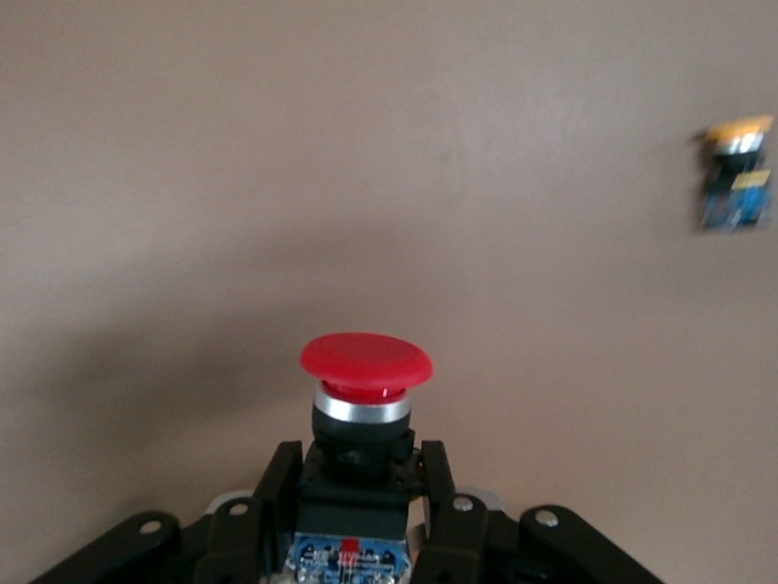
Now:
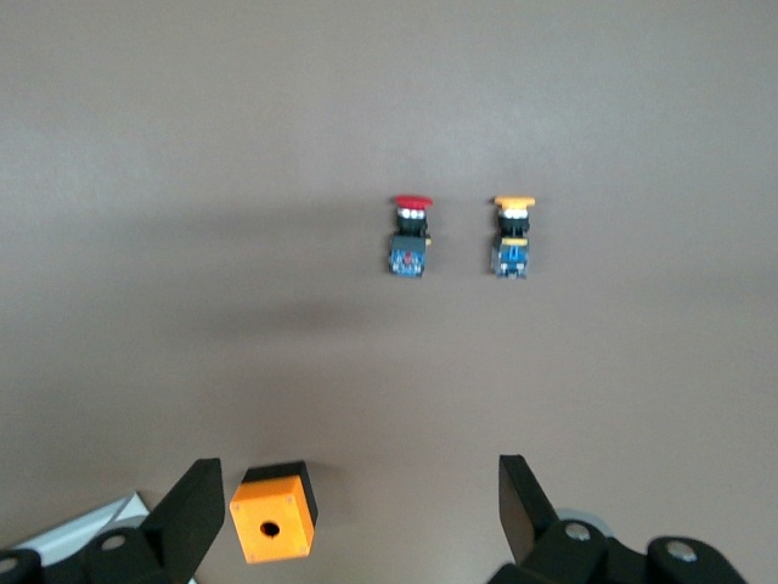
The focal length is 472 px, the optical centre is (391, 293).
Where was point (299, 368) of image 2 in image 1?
[469, 391]
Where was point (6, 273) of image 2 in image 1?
[95, 331]
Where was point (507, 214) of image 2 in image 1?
[732, 149]
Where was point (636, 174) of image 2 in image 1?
out of view
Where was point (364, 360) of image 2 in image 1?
[549, 369]
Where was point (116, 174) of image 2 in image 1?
[216, 184]
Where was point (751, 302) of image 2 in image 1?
out of view
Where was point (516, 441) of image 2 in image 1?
[748, 440]
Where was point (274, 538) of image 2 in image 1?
out of view
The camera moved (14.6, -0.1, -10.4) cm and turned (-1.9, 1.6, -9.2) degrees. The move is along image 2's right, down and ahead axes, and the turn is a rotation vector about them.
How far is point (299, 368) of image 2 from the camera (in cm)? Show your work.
Match in image 1: (469, 391)
Lens distortion: small
With the camera's turn undone = (469, 391) rotated by (1.9, -1.6, 9.2) degrees = (440, 385)
Disparity in x = 440 - 299 = 141 px
Pixels from centre = 440 - 391 = 49 px
Depth = (focal length · move right - pixels from centre · move ahead) / disparity = (472 · 14.6 - 49 · (-10.4)) / 141 = (6891.2 - (-509.6)) / 141 = 7400.8 / 141 = 52.5 cm
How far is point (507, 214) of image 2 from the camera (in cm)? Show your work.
Match in image 1: (732, 149)
Lens distortion: small
With the camera's turn undone = (732, 149) rotated by (1.9, -1.6, 9.2) degrees = (735, 190)
Disparity in x = 735 - 507 = 228 px
Pixels from centre = 735 - 391 = 344 px
Depth = (focal length · move right - pixels from centre · move ahead) / disparity = (472 · 14.6 - 344 · (-10.4)) / 228 = (6891.2 - (-3577.6)) / 228 = 10468.8 / 228 = 45.9 cm
